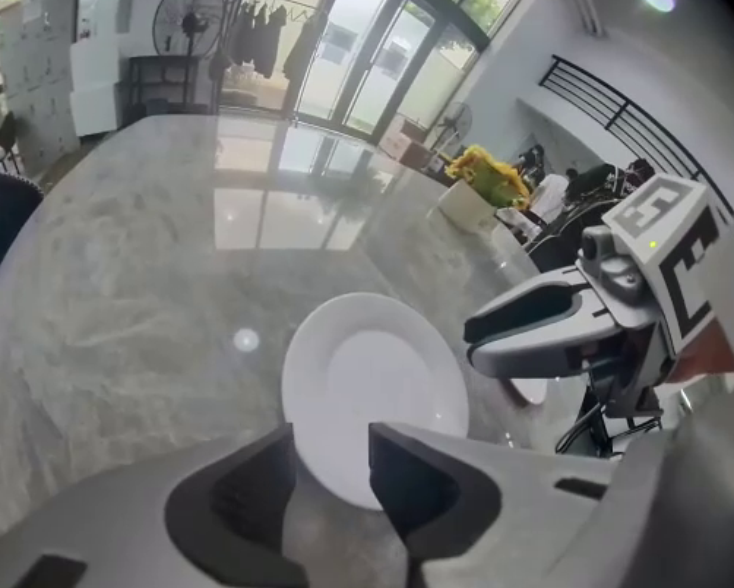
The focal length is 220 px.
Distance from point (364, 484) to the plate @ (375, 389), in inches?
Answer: 2.5in or so.
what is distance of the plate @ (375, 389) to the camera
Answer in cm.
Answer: Close to 14.6cm.
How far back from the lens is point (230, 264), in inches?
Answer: 6.0in or so.
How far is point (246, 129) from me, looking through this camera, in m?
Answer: The depth is 0.311m.
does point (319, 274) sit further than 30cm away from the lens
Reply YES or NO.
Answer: NO
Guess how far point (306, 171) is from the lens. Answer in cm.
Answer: Point (306, 171) sits about 29.4cm away.
